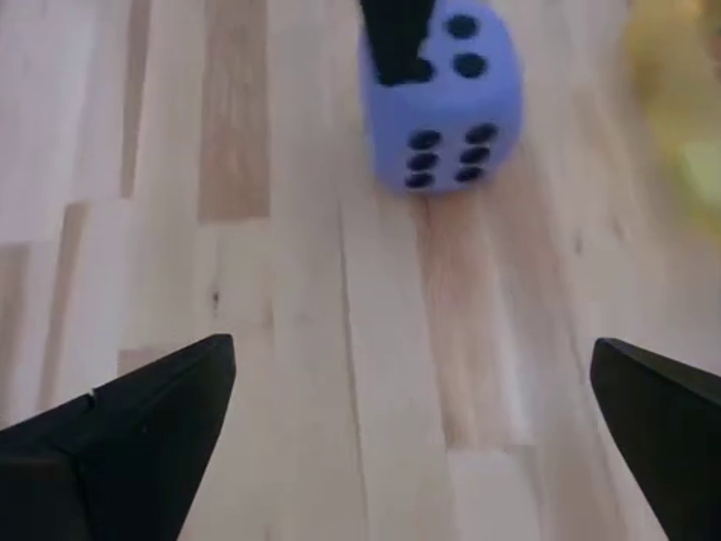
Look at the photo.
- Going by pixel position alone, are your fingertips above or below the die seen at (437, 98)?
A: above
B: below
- B
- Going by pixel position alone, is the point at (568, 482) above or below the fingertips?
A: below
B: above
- A
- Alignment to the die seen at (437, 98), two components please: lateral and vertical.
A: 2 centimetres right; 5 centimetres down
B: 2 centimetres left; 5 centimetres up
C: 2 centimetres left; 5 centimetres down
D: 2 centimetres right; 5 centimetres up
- D
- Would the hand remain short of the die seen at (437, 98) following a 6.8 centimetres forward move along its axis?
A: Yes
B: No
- A
